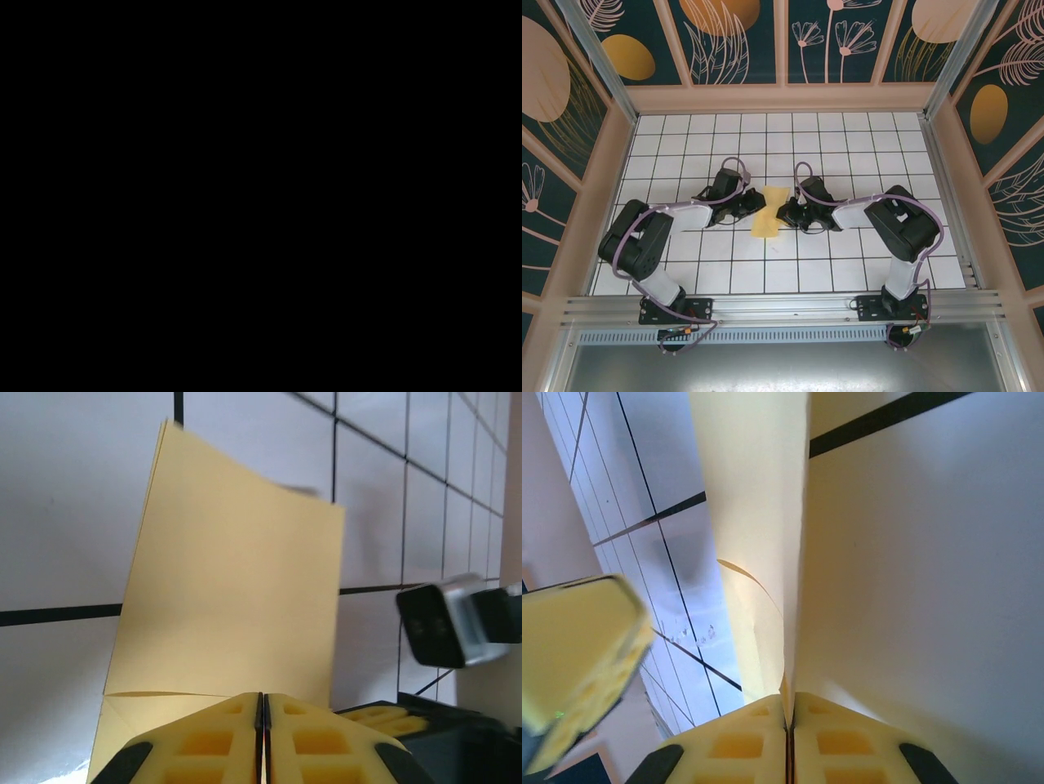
Is the closest approach of the TCP's axis to the sheet at [237, 588] within 3.4 cm? (Y/N)
Y
Compute the depth of the sheet at [237, 588] in camera coordinates.
The range from the camera to the sheet at [237, 588] is 13.9 cm.
